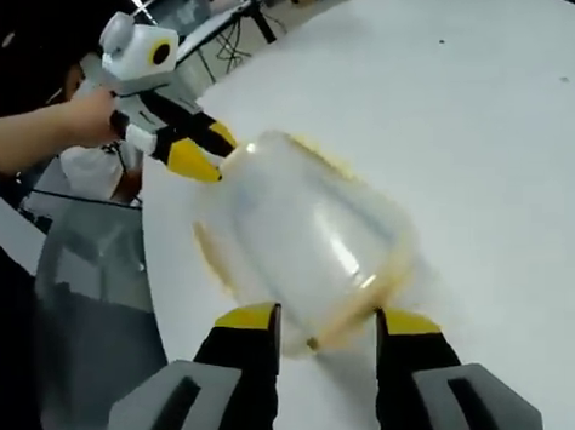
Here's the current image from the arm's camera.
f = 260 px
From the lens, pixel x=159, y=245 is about 36.5 centimeters away.
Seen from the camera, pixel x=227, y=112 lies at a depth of 48.0 centimeters.
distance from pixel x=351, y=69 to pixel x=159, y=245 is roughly 41.0 centimeters
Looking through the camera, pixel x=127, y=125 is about 18.9 centimeters away.
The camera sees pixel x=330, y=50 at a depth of 42.9 centimeters.
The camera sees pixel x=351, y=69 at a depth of 35.4 centimeters.
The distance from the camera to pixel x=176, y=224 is 36.5 centimeters.
